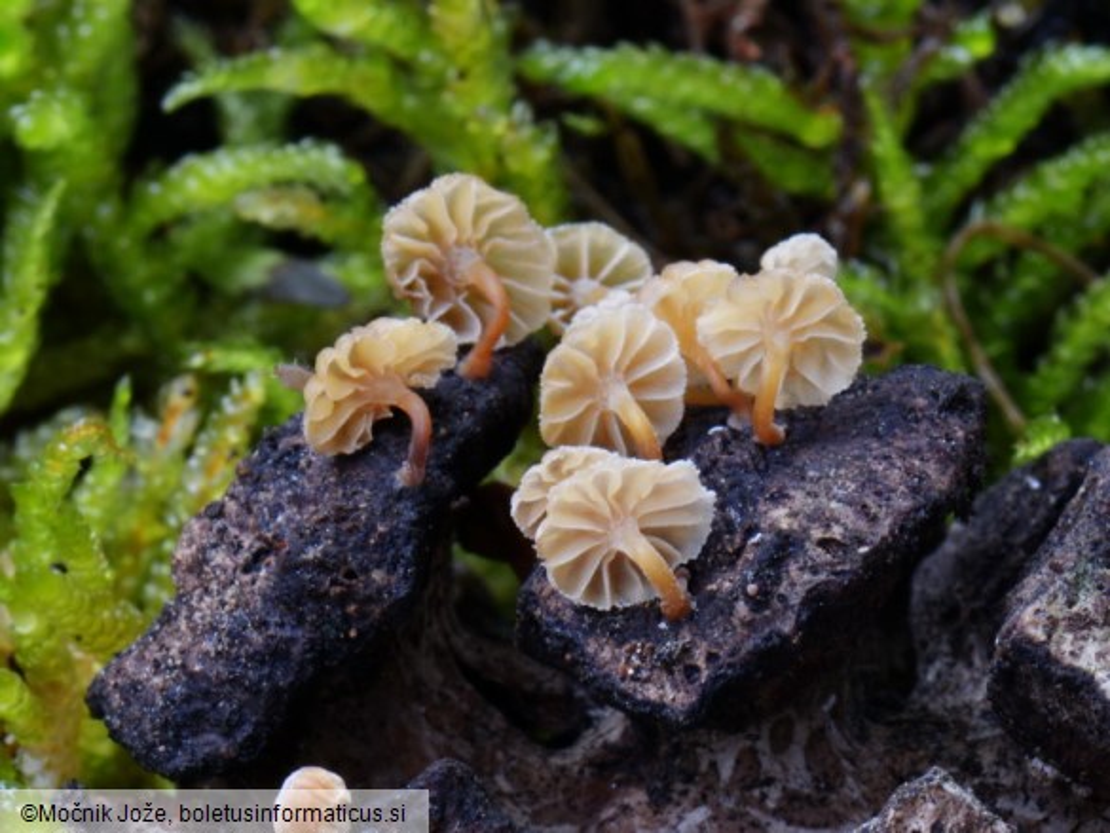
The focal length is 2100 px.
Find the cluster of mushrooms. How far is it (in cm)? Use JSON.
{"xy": [589, 369], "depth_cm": 6.7}
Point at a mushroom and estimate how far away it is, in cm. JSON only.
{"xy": [471, 264], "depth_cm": 7.2}
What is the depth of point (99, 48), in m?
0.099
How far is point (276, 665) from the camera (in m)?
0.066
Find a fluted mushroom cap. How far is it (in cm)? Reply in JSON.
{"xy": [611, 517], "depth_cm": 6.4}
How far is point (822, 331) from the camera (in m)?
0.067
